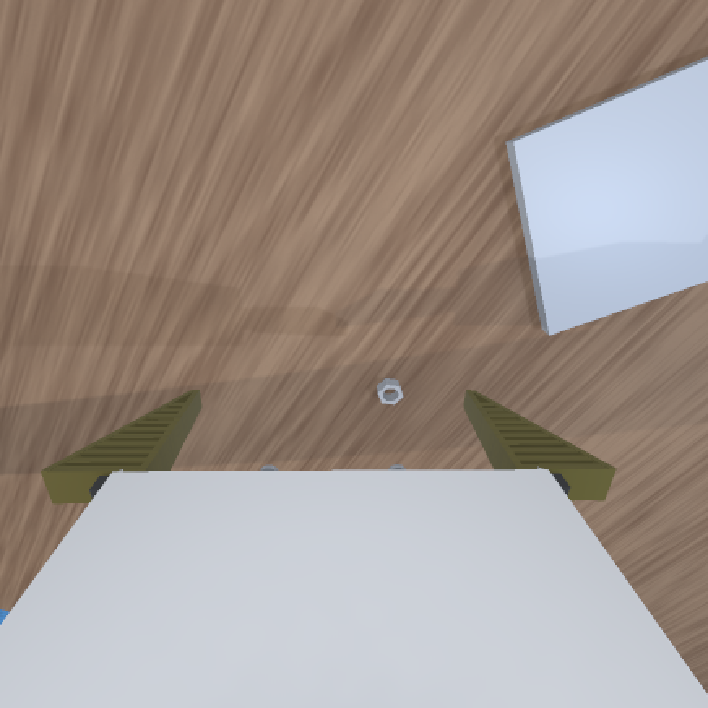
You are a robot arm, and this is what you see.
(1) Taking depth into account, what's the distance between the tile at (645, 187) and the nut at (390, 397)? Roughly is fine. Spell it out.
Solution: Sixteen centimetres
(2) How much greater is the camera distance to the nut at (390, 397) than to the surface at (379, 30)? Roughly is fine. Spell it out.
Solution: Nine centimetres
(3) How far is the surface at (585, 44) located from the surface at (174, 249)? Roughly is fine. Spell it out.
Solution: Nineteen centimetres
